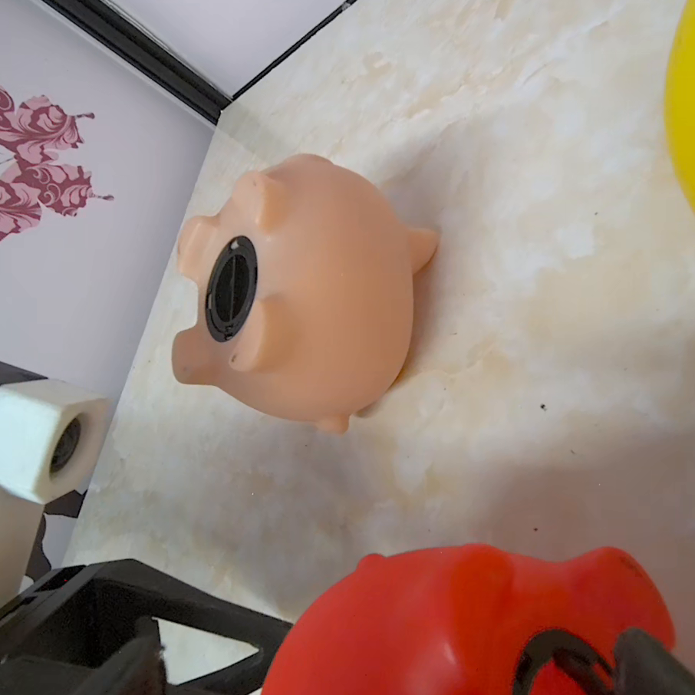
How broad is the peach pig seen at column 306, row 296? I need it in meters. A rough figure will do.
approx. 0.12 meters
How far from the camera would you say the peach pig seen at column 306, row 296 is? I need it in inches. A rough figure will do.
approx. 8 inches
